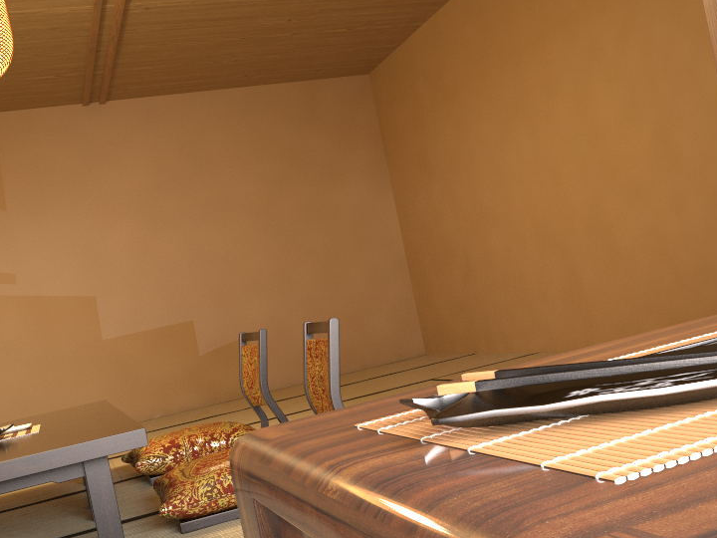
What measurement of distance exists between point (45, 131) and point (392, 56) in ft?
9.08

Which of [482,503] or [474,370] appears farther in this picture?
[474,370]

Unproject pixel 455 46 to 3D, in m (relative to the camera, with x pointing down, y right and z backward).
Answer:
(-1.56, 0.68, -6.21)

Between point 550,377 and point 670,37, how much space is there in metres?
4.13

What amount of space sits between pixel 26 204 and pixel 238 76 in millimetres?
1885

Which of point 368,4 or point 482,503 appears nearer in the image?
point 482,503

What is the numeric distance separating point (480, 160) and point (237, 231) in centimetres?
219

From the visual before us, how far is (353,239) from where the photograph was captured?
24.9 feet

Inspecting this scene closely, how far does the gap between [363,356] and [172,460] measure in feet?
12.8

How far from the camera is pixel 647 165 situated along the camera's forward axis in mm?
4508

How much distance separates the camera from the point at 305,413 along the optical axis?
5098 millimetres

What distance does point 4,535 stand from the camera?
325 cm

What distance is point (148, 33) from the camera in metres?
5.70

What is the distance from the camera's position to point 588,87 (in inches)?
192

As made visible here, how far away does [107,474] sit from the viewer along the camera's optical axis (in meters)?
2.51

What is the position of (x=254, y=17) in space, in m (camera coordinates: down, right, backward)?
(-1.61, -0.67, -5.78)

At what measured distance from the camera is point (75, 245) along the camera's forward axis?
6850 millimetres

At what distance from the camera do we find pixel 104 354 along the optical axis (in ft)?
22.4

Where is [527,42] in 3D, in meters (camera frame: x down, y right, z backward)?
(-1.37, 1.02, -5.36)

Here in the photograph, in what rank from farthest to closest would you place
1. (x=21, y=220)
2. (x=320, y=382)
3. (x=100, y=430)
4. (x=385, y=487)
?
(x=21, y=220) > (x=320, y=382) > (x=100, y=430) > (x=385, y=487)

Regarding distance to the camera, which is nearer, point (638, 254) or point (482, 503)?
point (482, 503)

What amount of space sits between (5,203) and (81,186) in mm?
553

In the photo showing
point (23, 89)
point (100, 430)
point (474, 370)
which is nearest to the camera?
point (100, 430)
